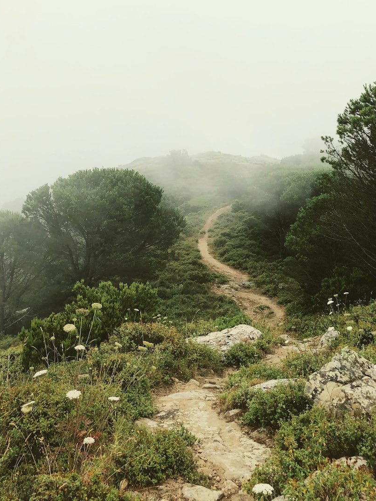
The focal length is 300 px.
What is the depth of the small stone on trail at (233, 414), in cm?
553.1
